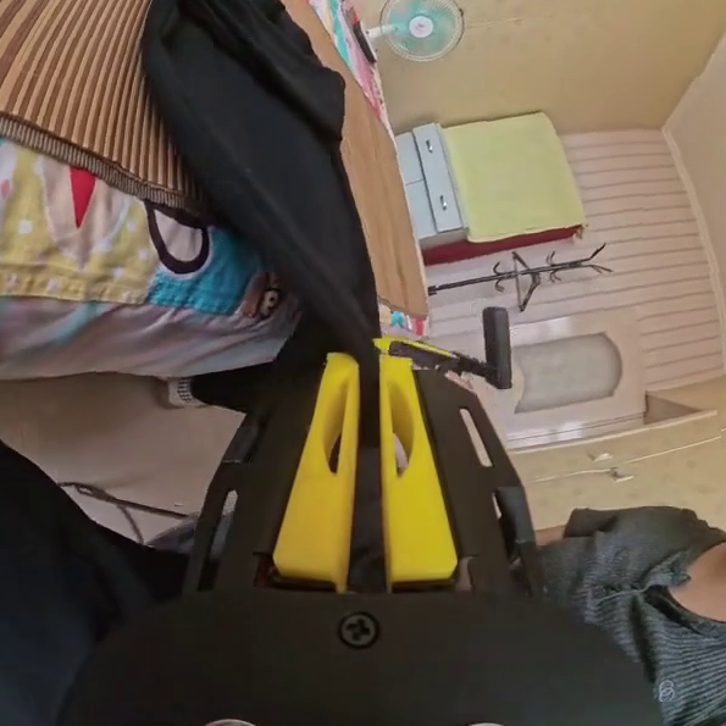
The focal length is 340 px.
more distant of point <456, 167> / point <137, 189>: point <456, 167>
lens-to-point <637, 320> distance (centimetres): 263
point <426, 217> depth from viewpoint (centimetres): 261
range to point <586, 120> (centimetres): 243
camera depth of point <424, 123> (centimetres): 263
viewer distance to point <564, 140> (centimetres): 271
